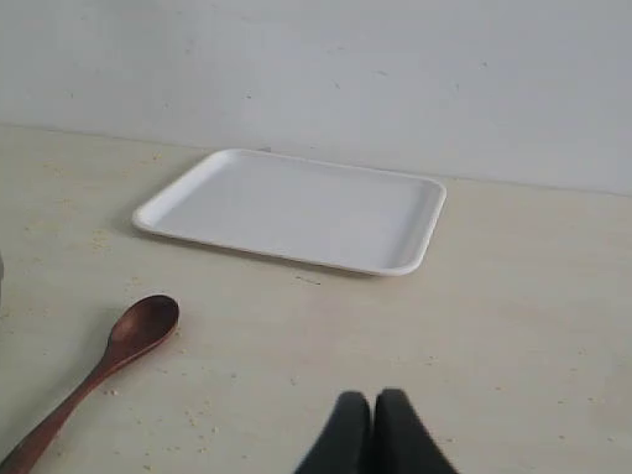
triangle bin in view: no
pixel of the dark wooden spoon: x=90, y=376
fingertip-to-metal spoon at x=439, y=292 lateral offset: metal spoon not found
